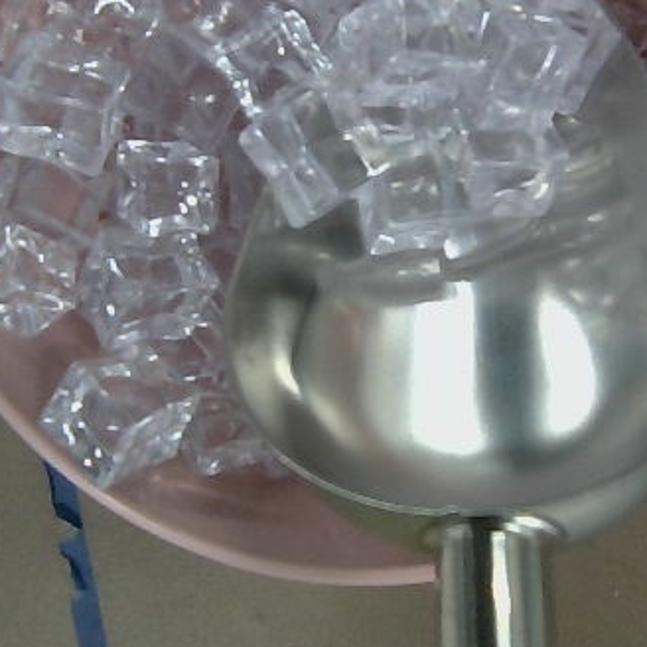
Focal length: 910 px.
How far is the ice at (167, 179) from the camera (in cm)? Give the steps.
True size ≈ 2.2 cm
Endpoints: (167, 143), (167, 233)
Size in pixels = 233 - 143 = 90 px
Distance = focal length × true size / size in pixels = 910 × 2.2 / 90 = 22.2 cm
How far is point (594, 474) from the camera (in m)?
0.134
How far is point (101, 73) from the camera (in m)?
0.220
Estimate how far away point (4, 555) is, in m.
0.307
